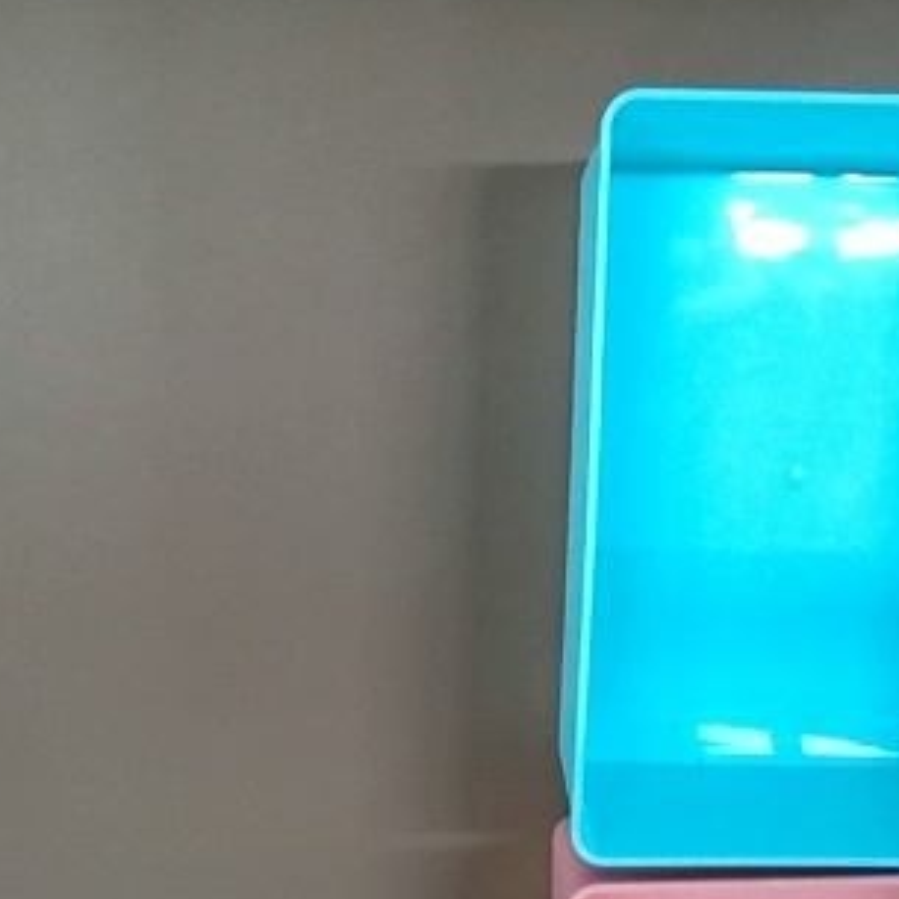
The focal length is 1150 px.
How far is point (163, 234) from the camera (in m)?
0.546
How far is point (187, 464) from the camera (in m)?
0.561
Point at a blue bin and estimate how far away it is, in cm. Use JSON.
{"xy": [885, 322], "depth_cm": 55.2}
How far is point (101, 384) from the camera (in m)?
0.556
